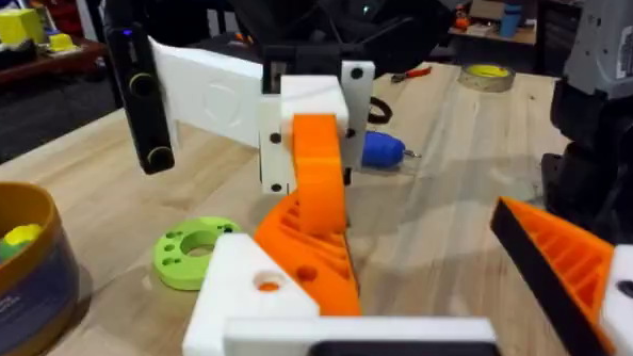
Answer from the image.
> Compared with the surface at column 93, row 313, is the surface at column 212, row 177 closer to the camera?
No.
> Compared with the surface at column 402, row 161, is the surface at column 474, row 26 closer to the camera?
No.
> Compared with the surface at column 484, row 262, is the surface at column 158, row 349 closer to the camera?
Yes.
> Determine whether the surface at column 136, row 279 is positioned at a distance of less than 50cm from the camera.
Yes.
